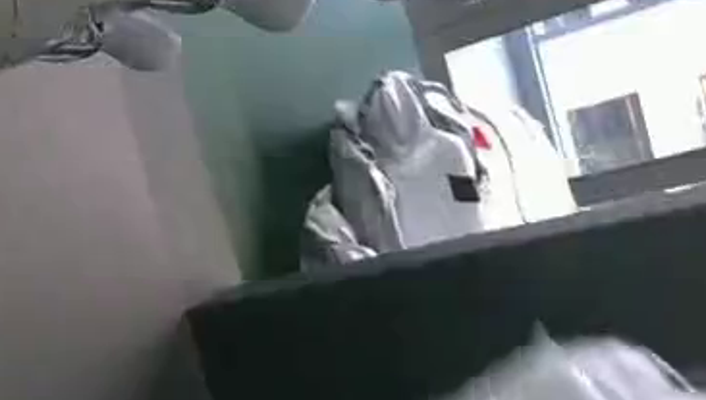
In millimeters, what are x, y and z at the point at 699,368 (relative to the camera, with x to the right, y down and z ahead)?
(102, 50, 261)

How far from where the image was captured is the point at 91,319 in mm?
297

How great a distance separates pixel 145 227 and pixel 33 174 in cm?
5.9

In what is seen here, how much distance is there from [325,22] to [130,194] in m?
0.305

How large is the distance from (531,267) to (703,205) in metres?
0.054

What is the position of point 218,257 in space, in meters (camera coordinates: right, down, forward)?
(-0.061, 0.026, 0.376)

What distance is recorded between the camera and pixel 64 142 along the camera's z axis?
0.305 metres

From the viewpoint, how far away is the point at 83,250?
0.986 ft

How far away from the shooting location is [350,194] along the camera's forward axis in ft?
1.621

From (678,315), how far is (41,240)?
0.208 meters

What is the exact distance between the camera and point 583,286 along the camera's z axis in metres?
0.272

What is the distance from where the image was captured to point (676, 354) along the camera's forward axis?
0.863ft

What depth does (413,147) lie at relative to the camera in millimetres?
498

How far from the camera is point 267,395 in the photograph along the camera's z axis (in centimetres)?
33.4

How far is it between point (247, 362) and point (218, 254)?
0.061 meters

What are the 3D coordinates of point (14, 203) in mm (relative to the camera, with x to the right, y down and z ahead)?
(-116, 1, 277)

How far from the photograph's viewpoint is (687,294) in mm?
259
